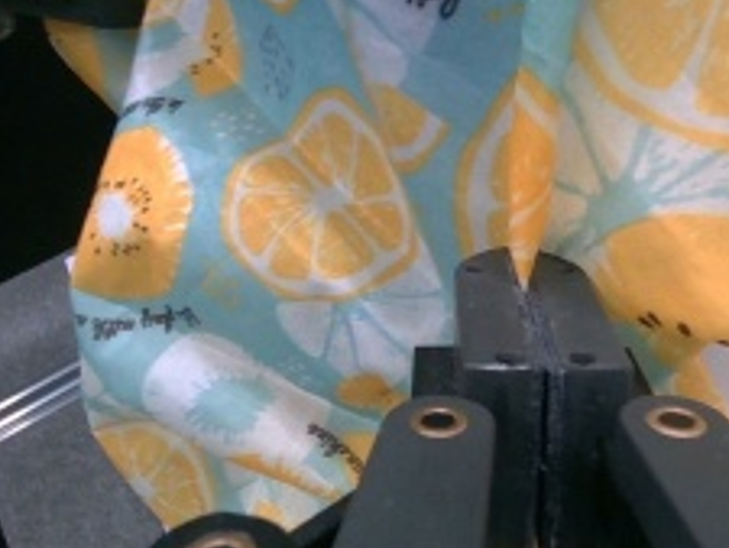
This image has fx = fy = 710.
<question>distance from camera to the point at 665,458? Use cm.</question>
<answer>6.0 cm</answer>
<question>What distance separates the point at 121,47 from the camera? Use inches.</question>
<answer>8.9 in</answer>
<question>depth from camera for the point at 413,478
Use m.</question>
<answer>0.061 m</answer>
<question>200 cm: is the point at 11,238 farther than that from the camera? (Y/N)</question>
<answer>N</answer>
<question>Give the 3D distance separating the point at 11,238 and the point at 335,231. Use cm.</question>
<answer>131.4 cm</answer>
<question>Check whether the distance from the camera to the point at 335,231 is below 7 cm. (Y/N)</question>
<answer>N</answer>
